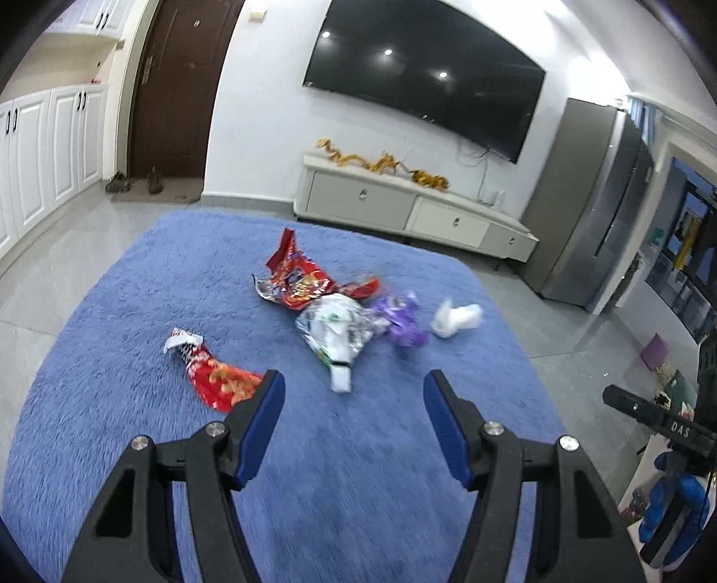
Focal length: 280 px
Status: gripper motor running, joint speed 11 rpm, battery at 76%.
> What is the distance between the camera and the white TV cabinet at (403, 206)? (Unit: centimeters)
149.1
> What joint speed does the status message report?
11 rpm
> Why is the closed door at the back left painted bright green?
The door isn't green; it is dark brown.
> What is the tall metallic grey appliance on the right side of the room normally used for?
Keeping food cold
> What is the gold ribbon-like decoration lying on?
The low cabinet against the wall
